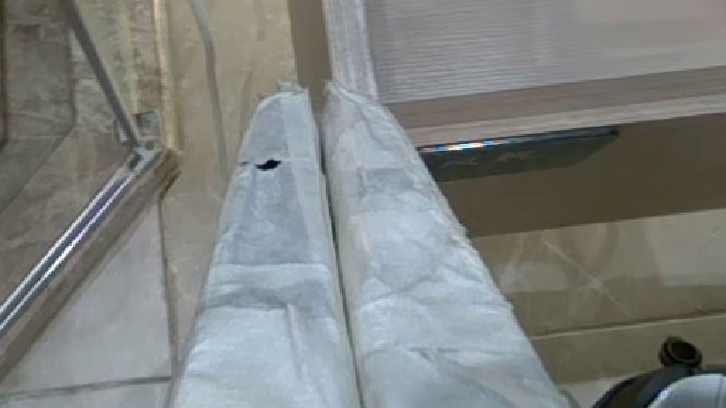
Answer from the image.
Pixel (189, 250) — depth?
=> 28.0 inches
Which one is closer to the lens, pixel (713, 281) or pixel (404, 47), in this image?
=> Pixel (404, 47)
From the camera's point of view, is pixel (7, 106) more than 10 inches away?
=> Yes
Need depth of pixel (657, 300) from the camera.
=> 29.8 inches
